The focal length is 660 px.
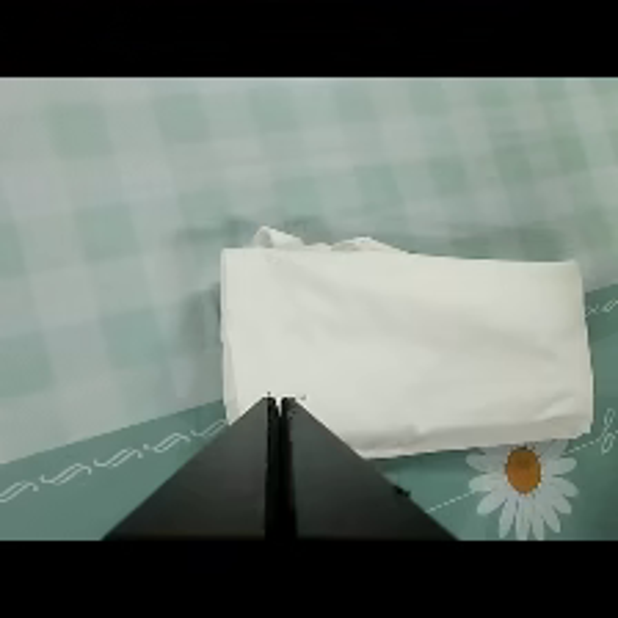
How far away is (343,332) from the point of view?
46.6 centimetres

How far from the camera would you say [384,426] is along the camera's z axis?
18.43 inches

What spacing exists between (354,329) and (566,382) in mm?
194

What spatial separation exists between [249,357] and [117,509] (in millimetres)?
132

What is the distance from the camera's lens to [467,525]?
0.538m

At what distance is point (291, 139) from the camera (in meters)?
0.533

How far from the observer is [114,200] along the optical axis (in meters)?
0.469

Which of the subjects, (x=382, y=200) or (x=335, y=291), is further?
(x=382, y=200)

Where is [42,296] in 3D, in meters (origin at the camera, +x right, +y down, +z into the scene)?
(-0.163, -0.015, 0.440)

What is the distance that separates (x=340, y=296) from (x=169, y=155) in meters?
0.165

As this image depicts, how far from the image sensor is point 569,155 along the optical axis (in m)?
0.652

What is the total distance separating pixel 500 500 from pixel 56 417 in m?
0.362

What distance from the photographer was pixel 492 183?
608mm

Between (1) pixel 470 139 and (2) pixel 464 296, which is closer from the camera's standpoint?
(2) pixel 464 296

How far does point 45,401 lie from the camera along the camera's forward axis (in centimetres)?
43.0

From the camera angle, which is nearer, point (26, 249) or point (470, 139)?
point (26, 249)

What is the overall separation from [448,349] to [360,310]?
0.253ft

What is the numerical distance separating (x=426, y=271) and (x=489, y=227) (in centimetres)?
13.9

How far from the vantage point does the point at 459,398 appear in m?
0.492

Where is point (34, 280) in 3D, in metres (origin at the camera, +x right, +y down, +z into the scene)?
(-0.168, -0.026, 0.440)

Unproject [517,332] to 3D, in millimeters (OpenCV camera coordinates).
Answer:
(178, 10, 514)
